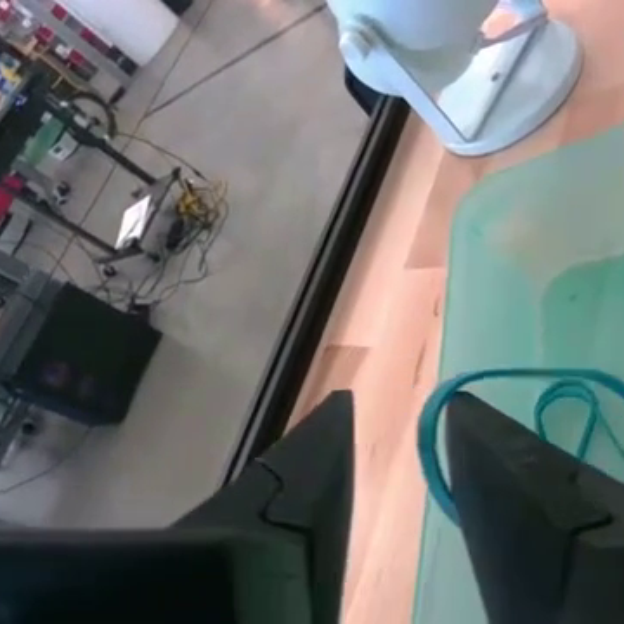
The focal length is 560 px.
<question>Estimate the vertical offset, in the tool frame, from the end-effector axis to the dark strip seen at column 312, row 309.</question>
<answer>6.9 centimetres down.</answer>
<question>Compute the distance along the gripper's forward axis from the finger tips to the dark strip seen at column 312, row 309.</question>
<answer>26.2 centimetres.</answer>
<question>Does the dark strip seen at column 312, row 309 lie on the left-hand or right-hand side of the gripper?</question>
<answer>Left.</answer>
